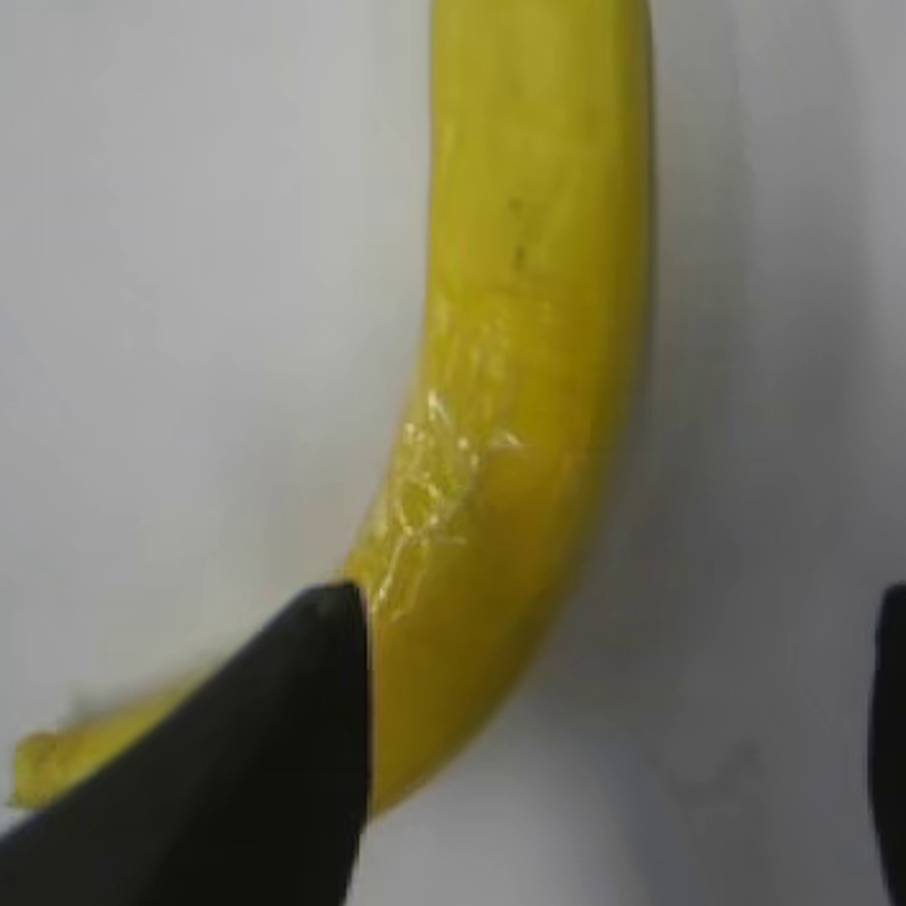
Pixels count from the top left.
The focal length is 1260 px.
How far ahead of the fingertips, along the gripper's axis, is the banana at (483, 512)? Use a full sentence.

The approach depth from the fingertips to the banana at (483, 512) is about 7.4 cm.

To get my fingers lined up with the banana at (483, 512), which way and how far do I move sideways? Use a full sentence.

Seen from the wrist camera, the banana at (483, 512) is offset from the fingertips by 2.0 cm left.

